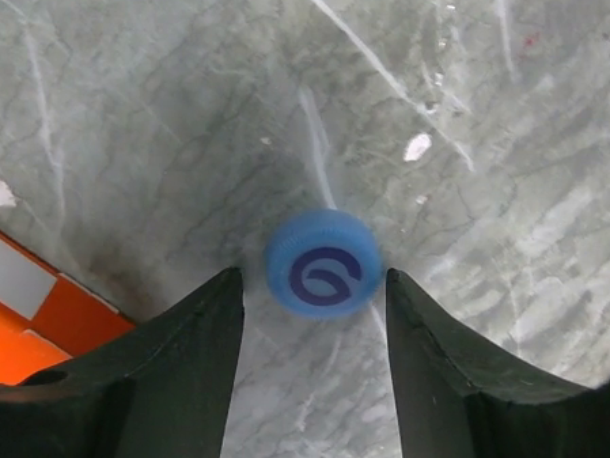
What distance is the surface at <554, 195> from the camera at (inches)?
The surface at <554, 195> sits about 5.6 inches away.
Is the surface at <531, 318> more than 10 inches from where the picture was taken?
No.
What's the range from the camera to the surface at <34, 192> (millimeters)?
It's about 137 millimeters away.
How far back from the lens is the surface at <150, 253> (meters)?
The camera is 0.148 meters from the surface at <150, 253>.
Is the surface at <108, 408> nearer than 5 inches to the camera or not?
Yes.
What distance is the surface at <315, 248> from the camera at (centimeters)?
It's about 14.0 centimeters away.
